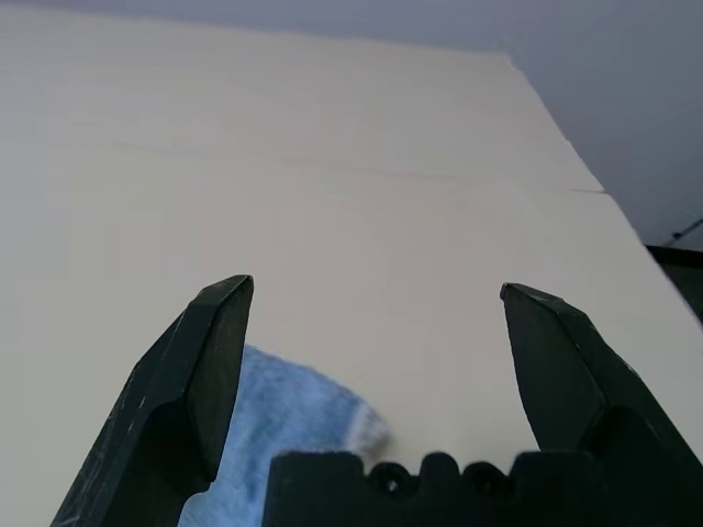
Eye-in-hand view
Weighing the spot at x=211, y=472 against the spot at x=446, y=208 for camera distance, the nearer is the spot at x=211, y=472.
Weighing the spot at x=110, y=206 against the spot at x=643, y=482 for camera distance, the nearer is the spot at x=643, y=482.
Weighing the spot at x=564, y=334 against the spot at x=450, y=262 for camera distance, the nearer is the spot at x=564, y=334.
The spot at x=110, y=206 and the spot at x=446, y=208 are 26.1 cm apart.
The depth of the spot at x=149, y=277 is 27.0 cm.
